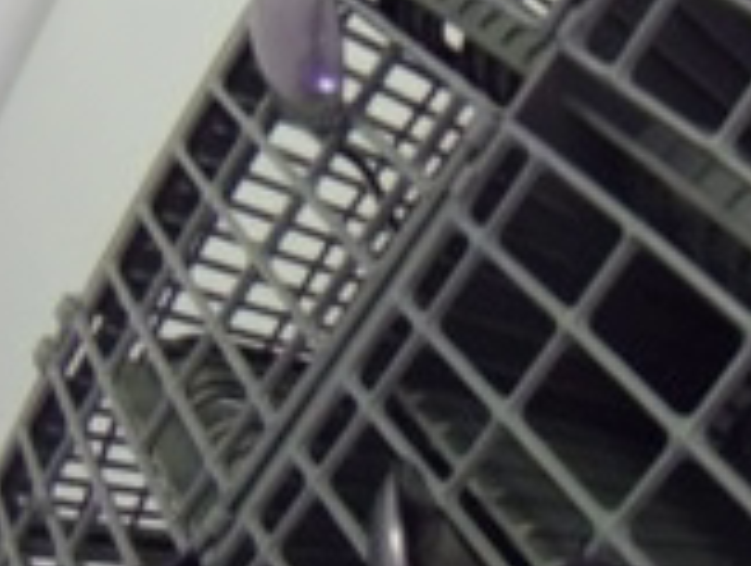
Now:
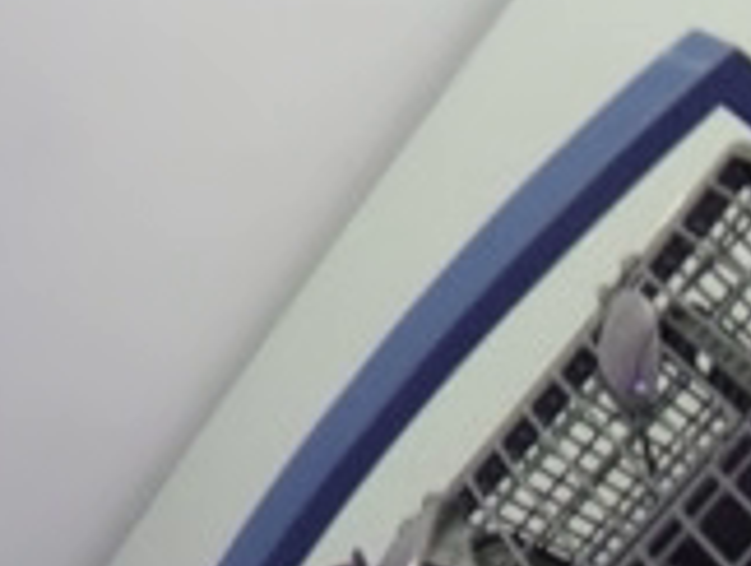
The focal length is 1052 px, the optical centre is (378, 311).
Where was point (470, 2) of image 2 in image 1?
out of view
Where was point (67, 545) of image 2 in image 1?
out of view
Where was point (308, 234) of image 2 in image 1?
out of view
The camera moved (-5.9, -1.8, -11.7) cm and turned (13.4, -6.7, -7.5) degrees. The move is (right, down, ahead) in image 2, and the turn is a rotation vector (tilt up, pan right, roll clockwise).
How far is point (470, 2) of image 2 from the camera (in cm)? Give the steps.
In image 1: out of view, so can't triangulate
Estimated depth: about 70.6 cm
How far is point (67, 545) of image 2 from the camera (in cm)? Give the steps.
In image 1: out of view, so can't triangulate
Estimated depth: about 75.1 cm
